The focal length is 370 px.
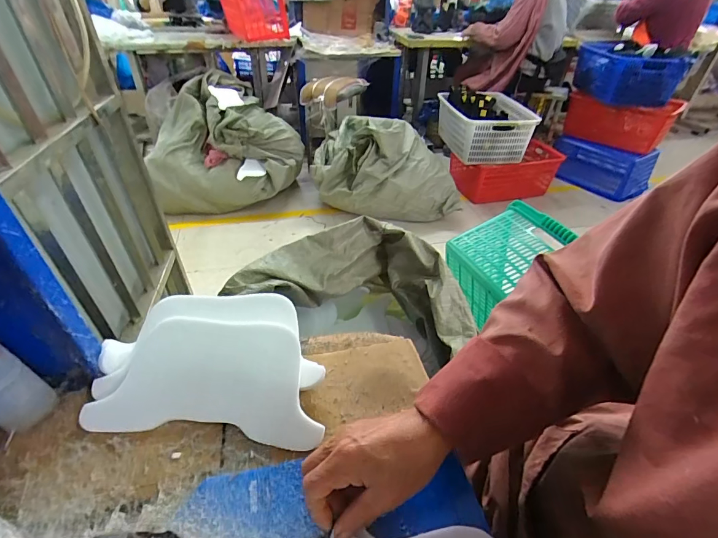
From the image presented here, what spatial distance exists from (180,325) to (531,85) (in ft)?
7.628

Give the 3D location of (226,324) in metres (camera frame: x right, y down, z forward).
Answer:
(-0.166, 0.070, 0.469)

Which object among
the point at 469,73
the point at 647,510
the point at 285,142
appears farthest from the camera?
the point at 469,73

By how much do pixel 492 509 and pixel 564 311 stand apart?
9.33 inches

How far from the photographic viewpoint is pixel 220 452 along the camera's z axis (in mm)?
394

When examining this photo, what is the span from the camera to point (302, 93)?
205.4cm

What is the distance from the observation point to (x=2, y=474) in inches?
14.59

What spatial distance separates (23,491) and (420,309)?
0.663m

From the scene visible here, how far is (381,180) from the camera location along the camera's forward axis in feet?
5.721

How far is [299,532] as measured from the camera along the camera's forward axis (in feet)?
1.109

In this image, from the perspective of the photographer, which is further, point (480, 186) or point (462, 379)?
point (480, 186)

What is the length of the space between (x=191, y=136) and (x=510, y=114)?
1720mm

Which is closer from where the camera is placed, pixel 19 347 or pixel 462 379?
pixel 462 379

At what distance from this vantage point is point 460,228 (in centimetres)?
191.3

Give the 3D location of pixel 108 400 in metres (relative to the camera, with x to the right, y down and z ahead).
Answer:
(-0.283, 0.149, 0.422)

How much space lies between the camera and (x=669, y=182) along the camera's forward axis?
27.2 cm

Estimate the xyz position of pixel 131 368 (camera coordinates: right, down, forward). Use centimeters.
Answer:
(-26.7, 11.7, 43.9)

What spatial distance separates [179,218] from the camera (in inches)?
74.65

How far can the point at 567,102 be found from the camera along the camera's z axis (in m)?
2.242

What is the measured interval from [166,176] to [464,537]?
196.5cm

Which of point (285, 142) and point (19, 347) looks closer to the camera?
point (19, 347)

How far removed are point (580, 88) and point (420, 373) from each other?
2.374 meters

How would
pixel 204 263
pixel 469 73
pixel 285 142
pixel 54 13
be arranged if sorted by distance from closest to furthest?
pixel 54 13 → pixel 204 263 → pixel 285 142 → pixel 469 73
